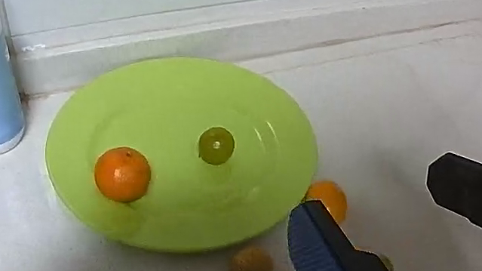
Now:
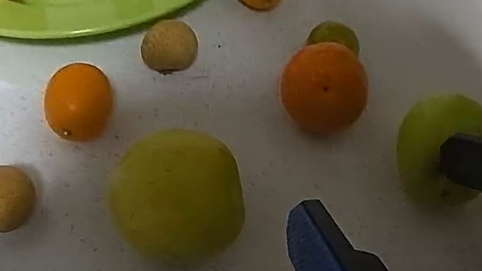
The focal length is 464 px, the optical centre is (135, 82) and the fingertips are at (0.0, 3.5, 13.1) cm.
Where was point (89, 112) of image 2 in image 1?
out of view
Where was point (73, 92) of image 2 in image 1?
out of view
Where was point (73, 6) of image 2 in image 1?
[176, 217]
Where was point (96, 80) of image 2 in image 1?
out of view
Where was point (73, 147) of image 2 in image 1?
out of view
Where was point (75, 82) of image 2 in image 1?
out of view
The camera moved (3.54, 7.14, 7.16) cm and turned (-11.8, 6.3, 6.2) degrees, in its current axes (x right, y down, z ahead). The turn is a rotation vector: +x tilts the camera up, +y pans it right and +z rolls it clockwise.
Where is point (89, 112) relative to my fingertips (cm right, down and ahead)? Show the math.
In image 1: out of view, so can't triangulate
Estimated depth ≈ 20.0 cm
Right of the camera = (x - centre x) × depth / focal length = (89 - 135) × 20.0 / 464 = -2.0 cm
Down from the camera = (y - centre y) × depth / focal length = (112 - 82) × 20.0 / 464 = 1.3 cm
Offset = (right, down, depth) - fingertips = (-2.0, 1.3, 20.0) - (0.0, 3.5, 13.1) = (-2.0, -2.2, 6.9) cm
Between the fingers? no
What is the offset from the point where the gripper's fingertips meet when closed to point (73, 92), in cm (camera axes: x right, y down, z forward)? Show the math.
In image 1: out of view, so can't triangulate
Estimated depth ≈ 20.0 cm
Right of the camera = (x - centre x) × depth / focal length = (73 - 135) × 20.0 / 464 = -2.7 cm
Down from the camera = (y - centre y) × depth / focal length = (92 - 82) × 20.0 / 464 = 0.4 cm
Offset = (right, down, depth) - fingertips = (-2.7, 0.4, 20.0) - (0.0, 3.5, 13.1) = (-2.7, -3.1, 6.9) cm
Between the fingers? no
